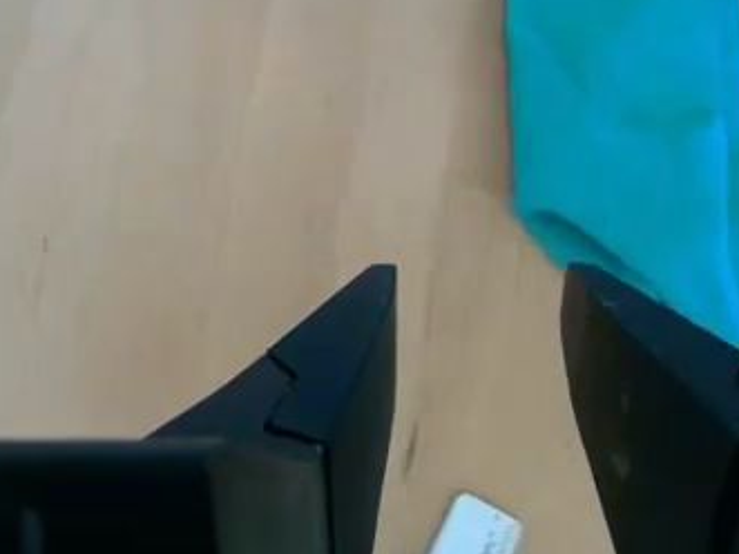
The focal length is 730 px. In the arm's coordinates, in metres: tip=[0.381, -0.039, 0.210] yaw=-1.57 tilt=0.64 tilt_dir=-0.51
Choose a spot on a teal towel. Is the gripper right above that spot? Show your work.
Teal towel: at (632, 86)
Where the gripper would land: (268, 319)
Gap right in the image ≈ 0.185 m
Gap up in the image ≈ 0.121 m
Image right, in the arm's axes = (cos(yaw), sin(yaw)) = (cos(-1.57), sin(-1.57)) = (0.001, -1.000)
Image up, in the arm's axes = (-sin(yaw), cos(yaw)) = (1.000, 0.001)
Move = gap right × image right + gap up × image up = 0.185 × (0.001, -1.000) + 0.121 × (1.000, 0.001) = (0.121, -0.185) m
Target = tip + move = (0.381, -0.039) + (0.121, -0.185) = (0.502, -0.224) m
Length of the move = √(0.121² + (-0.185)²) = 0.221 m
Lined up (within 0.02 m)? 0.221 ≥ 0.02, so no
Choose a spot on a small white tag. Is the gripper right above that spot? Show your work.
Small white tag: at (478, 539)
Where the gripper would land: (268, 319)
Gap right in the image ≈ 0.097 m
Gap up in the image ≈ -0.097 m
Image right, in the arm's axes = (cos(yaw), sin(yaw)) = (cos(-1.57), sin(-1.57)) = (0.001, -1.000)
Image up, in the arm's axes = (-sin(yaw), cos(yaw)) = (1.000, 0.001)
Move = gap right × image right + gap up × image up = 0.097 × (0.001, -1.000) + (-0.097) × (1.000, 0.001) = (-0.097, -0.097) m
Target = tip + move = (0.381, -0.039) + (-0.097, -0.097) = (0.284, -0.136) m
Length of the move = √((-0.097)² + (-0.097)²) = 0.137 m
Lined up (within 0.02 m)? 0.137 ≥ 0.02, so no
